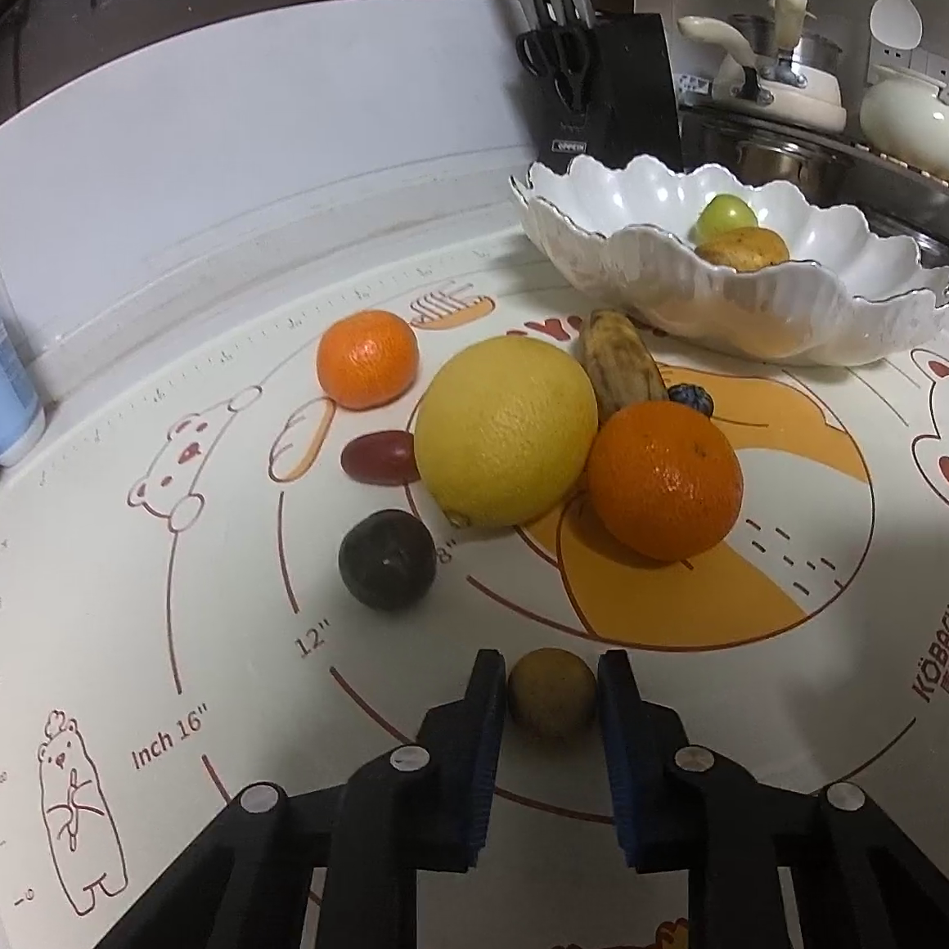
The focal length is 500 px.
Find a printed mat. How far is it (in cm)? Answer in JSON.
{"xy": [843, 685], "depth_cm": 12.6}
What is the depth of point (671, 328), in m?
0.22
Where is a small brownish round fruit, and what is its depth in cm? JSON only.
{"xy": [550, 691], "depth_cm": 11.0}
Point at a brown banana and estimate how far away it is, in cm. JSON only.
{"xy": [622, 362], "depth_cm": 18.4}
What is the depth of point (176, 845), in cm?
9.0
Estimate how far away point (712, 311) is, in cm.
19.0
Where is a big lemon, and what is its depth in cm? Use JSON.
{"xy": [505, 432], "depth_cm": 12.9}
